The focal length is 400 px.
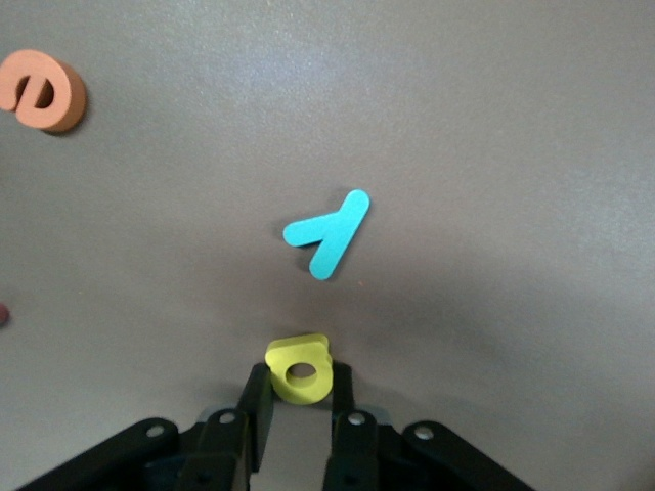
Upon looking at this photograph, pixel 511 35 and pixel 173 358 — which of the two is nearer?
pixel 511 35

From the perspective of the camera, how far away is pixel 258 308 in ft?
0.506

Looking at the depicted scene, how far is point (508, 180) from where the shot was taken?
0.472ft

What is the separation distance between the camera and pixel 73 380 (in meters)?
0.162

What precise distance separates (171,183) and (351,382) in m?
0.100

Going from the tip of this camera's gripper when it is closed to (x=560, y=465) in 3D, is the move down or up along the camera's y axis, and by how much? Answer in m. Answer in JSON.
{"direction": "down", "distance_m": 0.031}

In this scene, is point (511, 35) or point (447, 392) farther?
point (447, 392)

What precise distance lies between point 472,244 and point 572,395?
7.5 cm

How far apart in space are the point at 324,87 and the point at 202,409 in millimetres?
136

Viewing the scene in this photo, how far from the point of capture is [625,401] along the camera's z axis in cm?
15.6

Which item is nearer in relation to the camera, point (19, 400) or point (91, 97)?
point (91, 97)

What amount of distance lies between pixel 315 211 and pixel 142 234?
6.7 cm

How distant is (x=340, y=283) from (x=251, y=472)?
7.0cm

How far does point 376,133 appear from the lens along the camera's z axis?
14.3cm

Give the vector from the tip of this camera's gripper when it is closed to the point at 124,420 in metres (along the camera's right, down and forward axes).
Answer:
(-0.075, 0.013, 0.000)

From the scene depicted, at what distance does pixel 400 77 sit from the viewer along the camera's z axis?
0.457 feet

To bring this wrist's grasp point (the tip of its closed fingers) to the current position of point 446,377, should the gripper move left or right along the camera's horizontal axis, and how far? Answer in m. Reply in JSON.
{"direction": "right", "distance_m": 0.057}

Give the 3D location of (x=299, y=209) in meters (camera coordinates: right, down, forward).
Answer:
(-0.011, -0.014, 0.148)

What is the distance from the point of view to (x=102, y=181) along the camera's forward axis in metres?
0.148

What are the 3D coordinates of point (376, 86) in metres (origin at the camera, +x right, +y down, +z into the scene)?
(0.016, -0.057, 0.140)

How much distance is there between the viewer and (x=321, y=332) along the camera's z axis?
155mm

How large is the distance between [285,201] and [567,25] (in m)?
0.116

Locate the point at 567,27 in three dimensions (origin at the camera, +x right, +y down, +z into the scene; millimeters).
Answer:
(82, -76, 135)

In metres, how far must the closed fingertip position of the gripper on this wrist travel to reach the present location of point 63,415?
0.102

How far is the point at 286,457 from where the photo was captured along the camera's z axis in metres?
0.165
